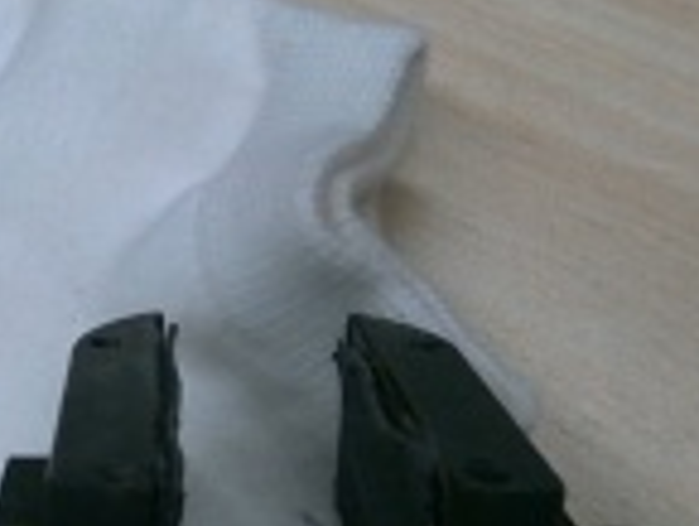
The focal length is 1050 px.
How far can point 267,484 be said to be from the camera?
0.096 metres

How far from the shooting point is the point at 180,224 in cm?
10.7

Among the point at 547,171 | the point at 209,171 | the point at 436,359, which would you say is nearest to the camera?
the point at 436,359

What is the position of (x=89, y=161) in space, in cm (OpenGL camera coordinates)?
(-3.0, 1.2, -11.8)

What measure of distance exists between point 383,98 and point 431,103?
1.36 inches

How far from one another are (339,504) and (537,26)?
0.079 metres

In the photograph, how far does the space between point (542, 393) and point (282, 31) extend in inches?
1.94

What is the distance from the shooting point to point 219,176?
0.362ft

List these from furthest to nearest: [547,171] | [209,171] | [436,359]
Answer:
[547,171], [209,171], [436,359]

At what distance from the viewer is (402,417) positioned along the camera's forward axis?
8.2 cm

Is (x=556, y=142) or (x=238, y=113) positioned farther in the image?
(x=556, y=142)

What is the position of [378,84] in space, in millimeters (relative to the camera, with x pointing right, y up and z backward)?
(2, 18, -108)

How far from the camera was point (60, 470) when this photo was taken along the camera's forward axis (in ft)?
0.226

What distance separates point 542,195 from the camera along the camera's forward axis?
0.437 feet

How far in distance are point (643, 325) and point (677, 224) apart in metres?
0.014

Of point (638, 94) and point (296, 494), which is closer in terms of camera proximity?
point (296, 494)

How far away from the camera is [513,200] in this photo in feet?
0.437

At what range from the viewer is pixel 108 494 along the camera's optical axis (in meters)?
0.068

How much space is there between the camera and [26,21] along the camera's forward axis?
13.8cm

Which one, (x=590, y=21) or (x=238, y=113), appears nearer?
(x=238, y=113)

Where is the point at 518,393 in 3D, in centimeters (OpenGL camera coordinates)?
(1.8, -1.4, -11.9)

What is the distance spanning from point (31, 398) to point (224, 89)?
4.0 cm
